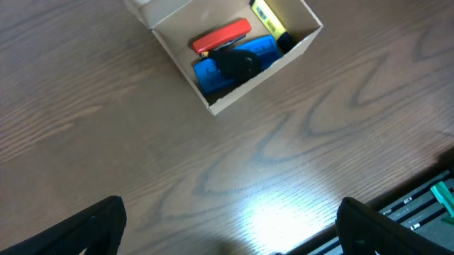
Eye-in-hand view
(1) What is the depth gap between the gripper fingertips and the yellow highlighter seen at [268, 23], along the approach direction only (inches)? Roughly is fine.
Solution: 14 in.
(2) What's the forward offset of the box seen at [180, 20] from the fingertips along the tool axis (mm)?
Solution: 308 mm.
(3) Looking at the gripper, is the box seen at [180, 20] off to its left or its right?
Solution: Left.
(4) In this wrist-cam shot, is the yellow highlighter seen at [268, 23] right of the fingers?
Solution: Yes.
